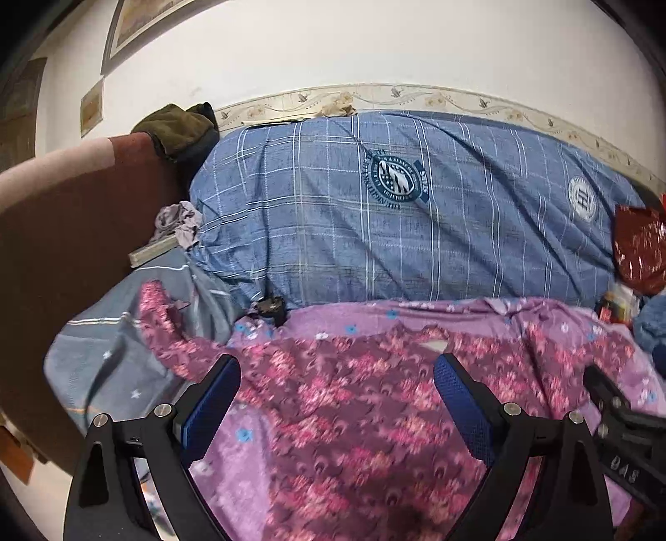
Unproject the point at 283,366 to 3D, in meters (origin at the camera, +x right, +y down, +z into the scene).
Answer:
(-0.088, 0.136, 0.408)

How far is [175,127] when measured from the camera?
0.57m

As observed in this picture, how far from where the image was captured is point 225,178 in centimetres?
56.1

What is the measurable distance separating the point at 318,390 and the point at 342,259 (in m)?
0.29

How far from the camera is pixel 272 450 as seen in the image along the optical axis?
10.92 inches

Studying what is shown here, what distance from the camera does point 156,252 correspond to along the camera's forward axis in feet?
1.88

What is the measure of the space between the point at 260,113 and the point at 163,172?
0.38 m

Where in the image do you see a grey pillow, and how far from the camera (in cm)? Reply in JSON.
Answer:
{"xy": [125, 350], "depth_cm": 31.4}

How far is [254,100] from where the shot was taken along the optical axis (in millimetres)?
684

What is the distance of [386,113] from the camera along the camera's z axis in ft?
1.81

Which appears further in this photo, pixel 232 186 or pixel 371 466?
pixel 232 186

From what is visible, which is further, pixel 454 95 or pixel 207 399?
pixel 454 95

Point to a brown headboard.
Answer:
[71, 258]

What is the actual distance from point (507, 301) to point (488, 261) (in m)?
0.10

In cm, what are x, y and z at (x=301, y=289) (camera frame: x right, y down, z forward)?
(-7.8, 1.1, 57.6)

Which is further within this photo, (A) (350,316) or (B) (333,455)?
(A) (350,316)

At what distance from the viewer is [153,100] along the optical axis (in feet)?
2.23

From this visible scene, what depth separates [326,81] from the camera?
63.8 cm

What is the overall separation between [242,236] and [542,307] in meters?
0.73
